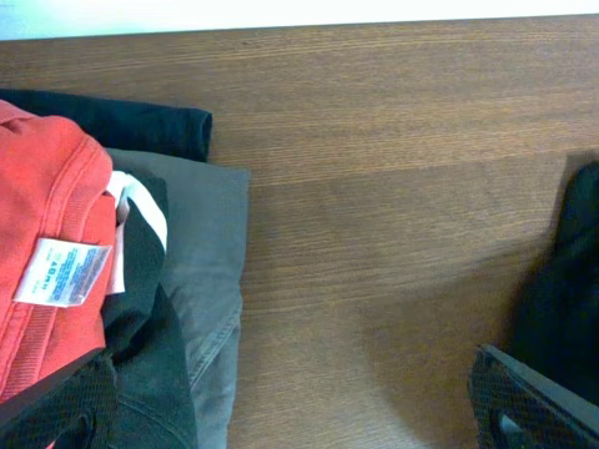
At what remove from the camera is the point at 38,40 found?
33.2 cm

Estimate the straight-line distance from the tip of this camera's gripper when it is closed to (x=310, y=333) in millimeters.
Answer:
235

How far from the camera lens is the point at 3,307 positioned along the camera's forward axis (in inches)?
7.48

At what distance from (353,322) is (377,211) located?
9.6cm

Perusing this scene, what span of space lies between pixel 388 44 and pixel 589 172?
0.742ft

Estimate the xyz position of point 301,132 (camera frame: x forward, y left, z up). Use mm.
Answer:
(354, -2, 80)

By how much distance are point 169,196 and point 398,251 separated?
7.64 inches

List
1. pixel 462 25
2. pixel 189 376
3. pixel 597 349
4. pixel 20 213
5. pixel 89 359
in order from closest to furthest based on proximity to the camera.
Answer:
pixel 89 359 → pixel 20 213 → pixel 189 376 → pixel 597 349 → pixel 462 25

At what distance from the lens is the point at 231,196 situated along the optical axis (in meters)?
0.288

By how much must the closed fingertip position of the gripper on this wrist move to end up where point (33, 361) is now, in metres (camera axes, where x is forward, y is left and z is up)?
(0.093, 0.124, -0.031)

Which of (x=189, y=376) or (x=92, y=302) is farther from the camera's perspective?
(x=189, y=376)

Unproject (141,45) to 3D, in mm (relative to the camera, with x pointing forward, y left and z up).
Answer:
(345, 136, 154)

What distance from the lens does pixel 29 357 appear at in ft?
0.617

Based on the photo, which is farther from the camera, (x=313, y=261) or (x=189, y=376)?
(x=313, y=261)

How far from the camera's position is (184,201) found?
269mm

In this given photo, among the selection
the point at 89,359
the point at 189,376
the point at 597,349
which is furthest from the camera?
the point at 597,349

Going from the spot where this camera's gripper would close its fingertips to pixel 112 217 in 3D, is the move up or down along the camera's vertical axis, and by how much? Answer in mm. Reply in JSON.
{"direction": "up", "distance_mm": 38}

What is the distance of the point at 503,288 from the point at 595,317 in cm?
7.6

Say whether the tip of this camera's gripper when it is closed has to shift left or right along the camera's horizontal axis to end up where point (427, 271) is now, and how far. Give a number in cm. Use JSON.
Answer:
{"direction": "right", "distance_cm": 11.2}

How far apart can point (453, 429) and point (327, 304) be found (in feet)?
0.473

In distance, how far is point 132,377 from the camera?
0.214 meters

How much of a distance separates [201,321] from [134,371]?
0.047m

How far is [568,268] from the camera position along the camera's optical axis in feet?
1.175

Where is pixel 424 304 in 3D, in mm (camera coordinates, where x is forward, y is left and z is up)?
(344, -106, -68)

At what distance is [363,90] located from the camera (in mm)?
372

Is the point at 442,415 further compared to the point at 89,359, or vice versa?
the point at 442,415

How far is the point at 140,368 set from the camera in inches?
8.55
